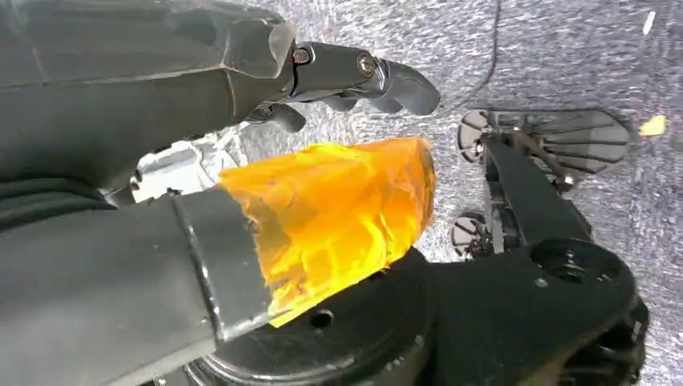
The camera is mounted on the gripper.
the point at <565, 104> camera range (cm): 55
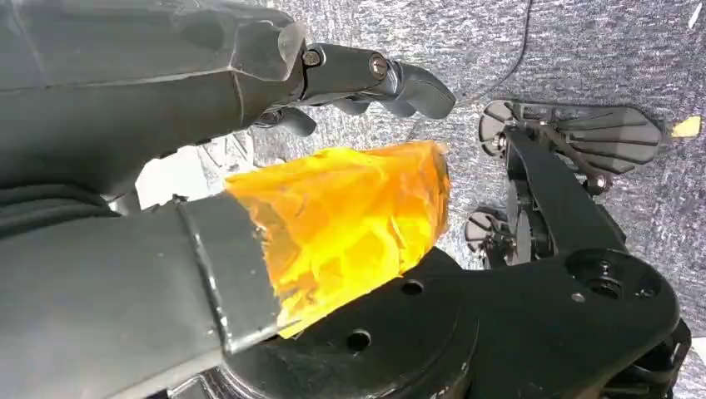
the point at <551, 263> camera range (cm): 24
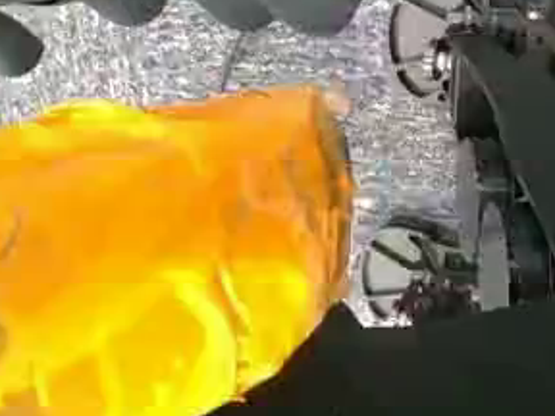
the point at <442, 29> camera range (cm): 66
